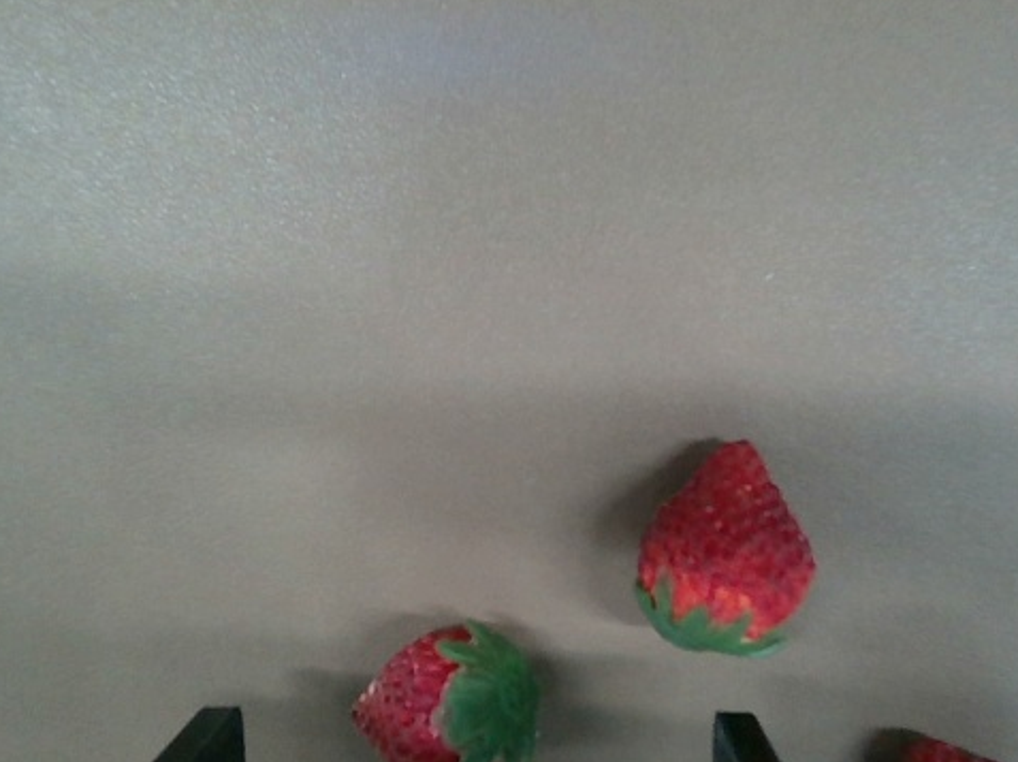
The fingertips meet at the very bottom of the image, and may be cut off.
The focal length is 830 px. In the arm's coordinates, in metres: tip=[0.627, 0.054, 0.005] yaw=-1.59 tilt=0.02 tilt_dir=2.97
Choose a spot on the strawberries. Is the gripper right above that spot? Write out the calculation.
Strawberries: at (724, 551)
Spot straight below the gripper: (486, 733)
Offset right in the image ≈ 0.042 m
Offset up in the image ≈ 0.042 m
Image right, in the arm's axes = (cos(yaw), sin(yaw)) = (cos(-1.59), sin(-1.59)) = (-0.019, -1.000)
Image up, in the arm's axes = (-sin(yaw), cos(yaw)) = (1.000, -0.019)
Move = offset right × image right + offset up × image up = 0.042 × (-0.019, -1.000) + 0.042 × (1.000, -0.019) = (0.041, -0.043) m
New position = tip + move = (0.627, 0.054) + (0.041, -0.043) = (0.668, 0.011) m
Length of the move = √(0.041² + (-0.043)²) = 0.059 m
Lined up (within 0.02 m)? 0.059 ≥ 0.02, so no
